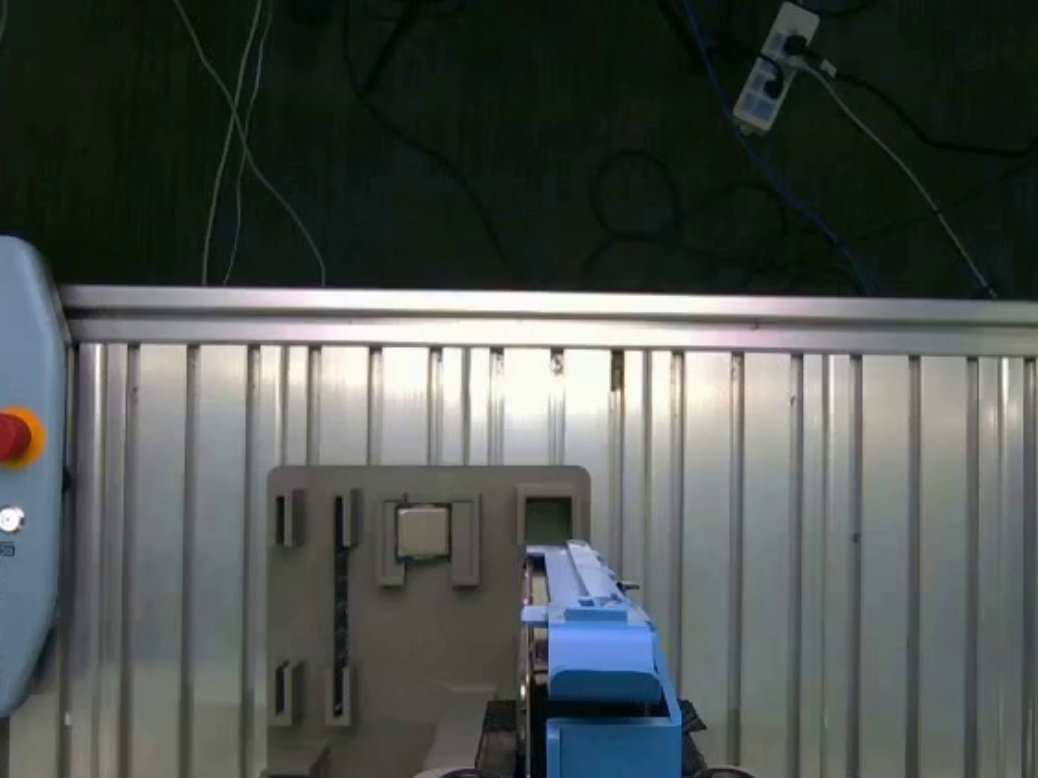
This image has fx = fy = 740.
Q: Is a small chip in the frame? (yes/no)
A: Yes.
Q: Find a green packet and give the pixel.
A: I don't see any green packet in this image.
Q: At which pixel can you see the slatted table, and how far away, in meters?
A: (874, 592), 0.487 metres
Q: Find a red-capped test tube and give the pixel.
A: I can't answer that: there isn't a red-capped test tube in the photo.
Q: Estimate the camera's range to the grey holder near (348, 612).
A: 0.470 metres.
